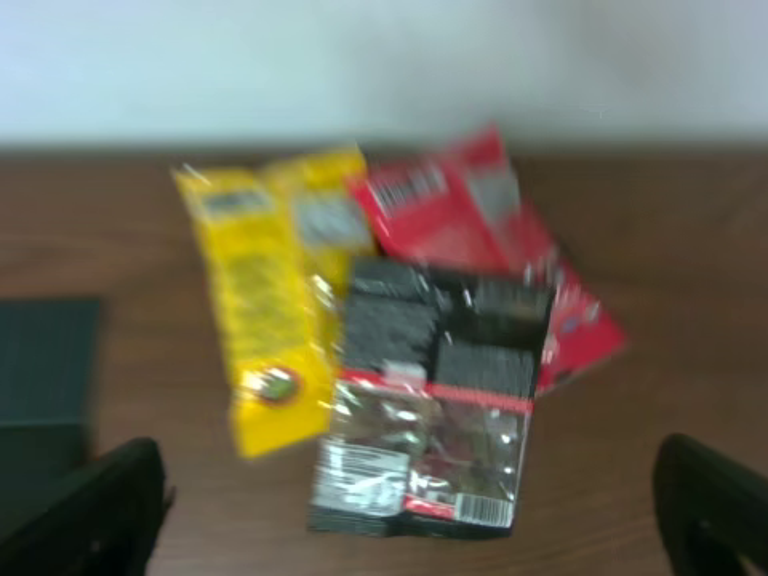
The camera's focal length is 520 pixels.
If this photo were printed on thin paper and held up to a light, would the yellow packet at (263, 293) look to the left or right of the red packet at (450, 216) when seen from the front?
left
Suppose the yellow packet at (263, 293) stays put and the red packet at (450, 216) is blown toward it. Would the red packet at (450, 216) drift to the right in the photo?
no
